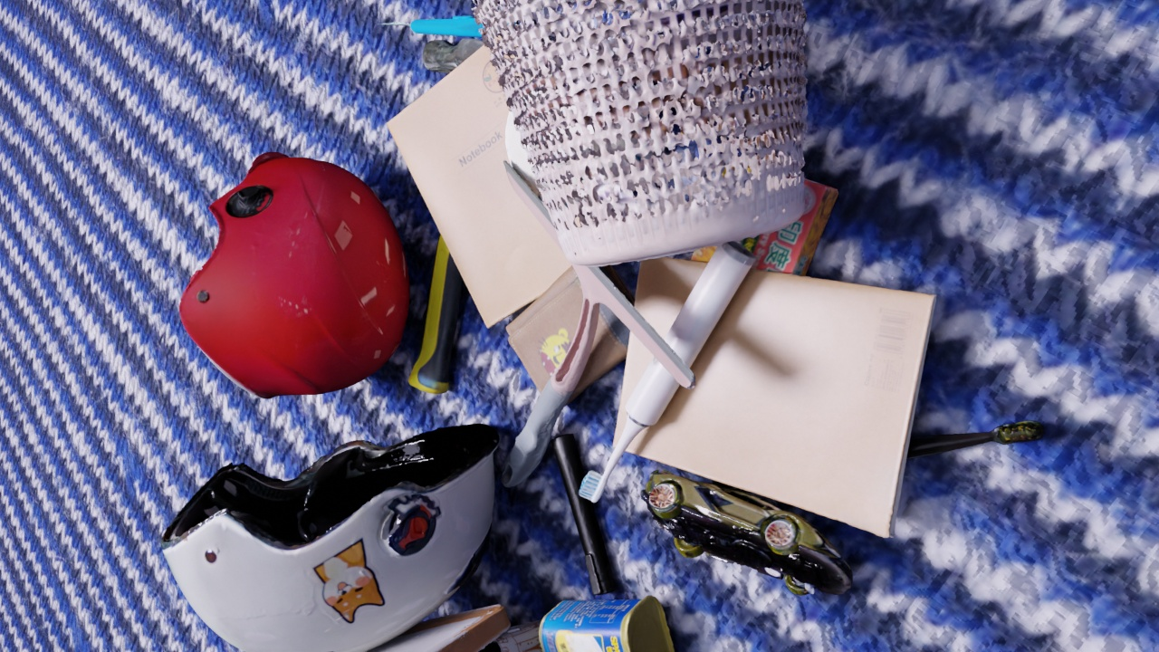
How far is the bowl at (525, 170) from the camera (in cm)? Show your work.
Edge pixels: (508, 113), (633, 195)
Physical size ~ 11.4 cm
Apparent size = sqrt((633 - 508)**2 + (195 - 113)**2) = 149 px
Focal length ~ 830 px
Distance from the camera = focal length * physical size / apparent size = 830 * 11.4 / 149 = 63.5 cm
